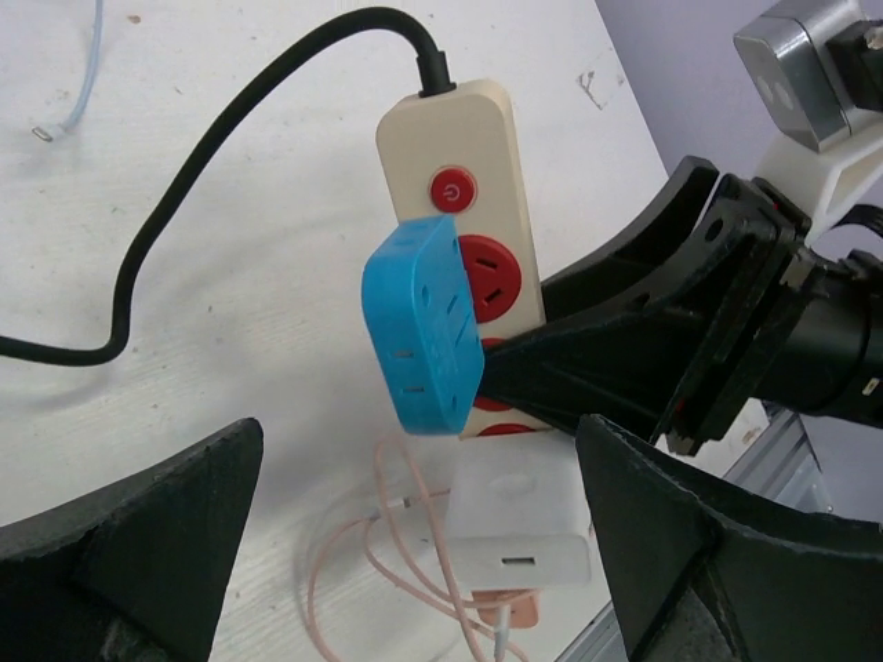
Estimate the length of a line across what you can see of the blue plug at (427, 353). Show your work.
Actual size ~ 6.9 cm
Endpoints: (400, 224), (445, 434)
Size in the image = sqrt((445 - 400)**2 + (434 - 224)**2) = 215 px
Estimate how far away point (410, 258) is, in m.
0.152
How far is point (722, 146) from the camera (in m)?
0.643
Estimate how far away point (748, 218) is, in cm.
15.5
